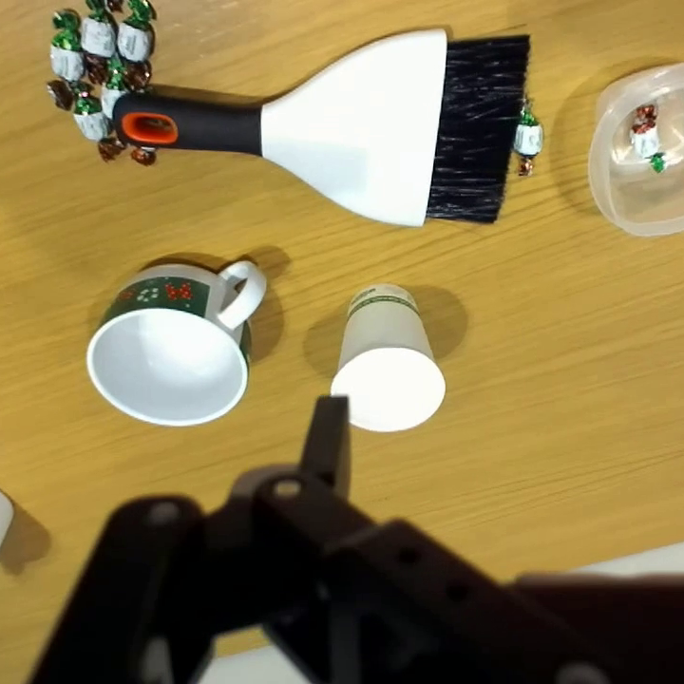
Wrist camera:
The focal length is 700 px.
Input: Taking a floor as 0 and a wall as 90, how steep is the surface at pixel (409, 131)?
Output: 7 degrees
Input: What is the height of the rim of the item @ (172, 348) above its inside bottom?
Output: 3.1 inches
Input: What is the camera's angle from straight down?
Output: 39 degrees
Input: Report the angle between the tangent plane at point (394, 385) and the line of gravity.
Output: 87 degrees
